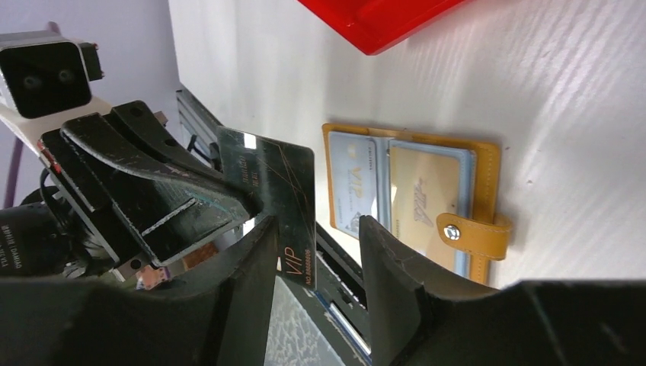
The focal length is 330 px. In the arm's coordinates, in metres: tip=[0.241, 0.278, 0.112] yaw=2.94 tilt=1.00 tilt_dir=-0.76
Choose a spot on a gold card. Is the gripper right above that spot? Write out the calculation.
Gold card: at (424, 171)
Where the gripper would land: (442, 173)
Offset right in the picture ≈ -0.014 m
Offset up in the picture ≈ -0.004 m
Picture right, in the arm's axes = (cos(yaw), sin(yaw)) = (cos(2.94), sin(2.94)) = (-0.980, 0.200)
Picture up, in the arm's axes = (-sin(yaw), cos(yaw)) = (-0.200, -0.980)
Move = offset right × picture right + offset up × picture up = -0.014 × (-0.980, 0.200) + (-0.004) × (-0.200, -0.980) = (0.015, 0.001) m
Target = tip + move = (0.241, 0.278) + (0.015, 0.001) = (0.256, 0.279) m
Distance to move = √(0.015² + 0.001²) = 0.015 m
Lined up (within 0.02 m)? 0.015 < 0.02, so yes
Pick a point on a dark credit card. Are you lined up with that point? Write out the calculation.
Dark credit card: at (267, 165)
Where the gripper would land: (442, 173)
Offset right in the picture ≈ -0.027 m
Offset up in the picture ≈ 0.021 m
Picture right, in the arm's axes = (cos(yaw), sin(yaw)) = (cos(2.94), sin(2.94)) = (-0.980, 0.200)
Picture up, in the arm's axes = (-sin(yaw), cos(yaw)) = (-0.200, -0.980)
Move = offset right × picture right + offset up × picture up = -0.027 × (-0.980, 0.200) + 0.021 × (-0.200, -0.980) = (0.022, -0.026) m
Target = tip + move = (0.241, 0.278) + (0.022, -0.026) = (0.263, 0.252) m
Distance to move = √(0.022² + (-0.026)²) = 0.034 m
Lined up (within 0.02 m)? 0.034 ≥ 0.02, so no
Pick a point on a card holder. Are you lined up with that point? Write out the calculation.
Card holder: at (471, 229)
Where the gripper would land: (442, 173)
Offset right in the picture ≈ 0.030 m
Offset up in the picture ≈ -0.020 m
Picture right, in the arm's axes = (cos(yaw), sin(yaw)) = (cos(2.94), sin(2.94)) = (-0.980, 0.200)
Picture up, in the arm's axes = (-sin(yaw), cos(yaw)) = (-0.200, -0.980)
Move = offset right × picture right + offset up × picture up = 0.030 × (-0.980, 0.200) + (-0.020) × (-0.200, -0.980) = (-0.025, 0.026) m
Target = tip + move = (0.241, 0.278) + (-0.025, 0.026) = (0.216, 0.304) m
Distance to move = √((-0.025)² + 0.026²) = 0.036 m
Lined up (within 0.02 m)? 0.036 ≥ 0.02, so no
